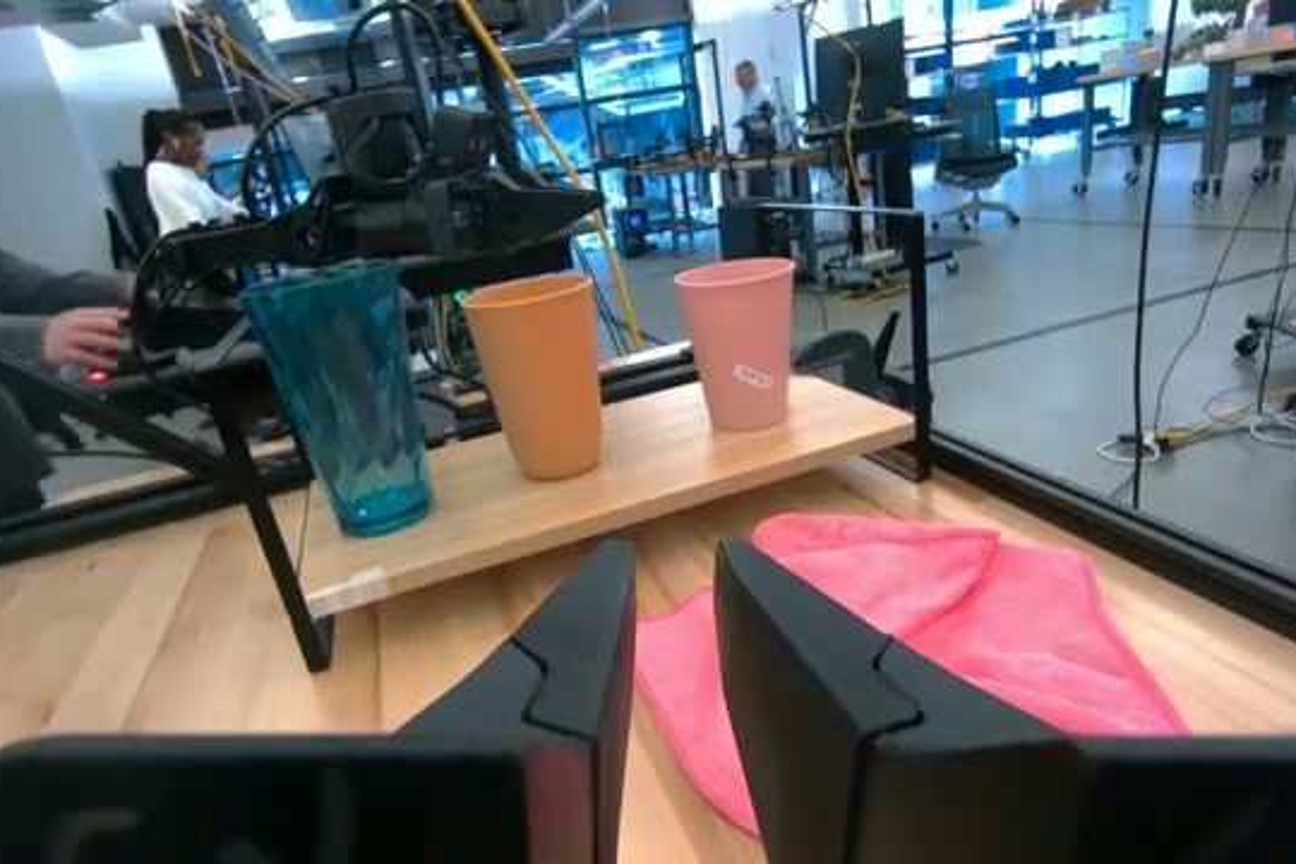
Input: If the orange-brown cup at (534, 313) tows the pink cup at (738, 291) behind it, which way is the pair heading in the image, right or left?
Output: left
Input: Counting sideways only, which of the pink cup at (738, 291) or the orange-brown cup at (534, 313) sits farther from the left side of the frame?
Output: the pink cup
